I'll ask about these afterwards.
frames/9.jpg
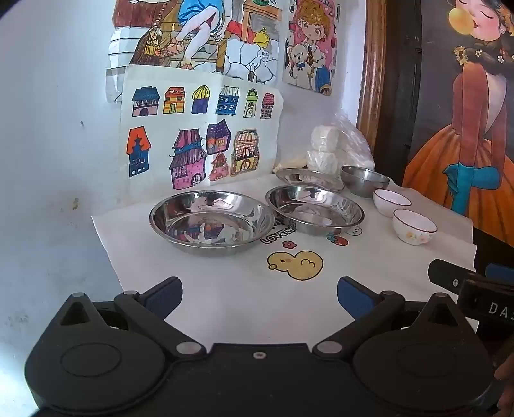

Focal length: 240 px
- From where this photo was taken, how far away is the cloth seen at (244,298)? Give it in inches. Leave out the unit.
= 8.8
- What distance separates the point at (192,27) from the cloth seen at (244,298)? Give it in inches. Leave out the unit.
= 16.7
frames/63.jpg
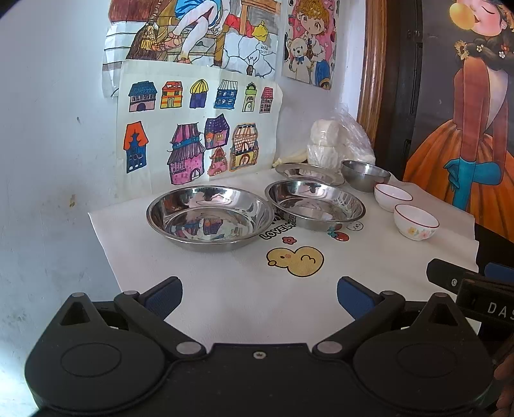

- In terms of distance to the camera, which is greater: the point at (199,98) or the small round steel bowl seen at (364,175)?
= small round steel bowl seen at (364,175)
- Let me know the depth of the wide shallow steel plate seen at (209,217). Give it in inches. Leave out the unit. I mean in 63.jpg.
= 13.0
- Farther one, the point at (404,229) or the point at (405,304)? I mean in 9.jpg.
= point at (404,229)
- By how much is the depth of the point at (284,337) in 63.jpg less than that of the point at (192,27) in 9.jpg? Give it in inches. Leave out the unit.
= 4.7
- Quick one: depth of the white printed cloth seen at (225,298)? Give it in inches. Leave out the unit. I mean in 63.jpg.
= 8.4
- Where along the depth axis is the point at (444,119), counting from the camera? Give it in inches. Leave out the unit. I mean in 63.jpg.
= 25.3
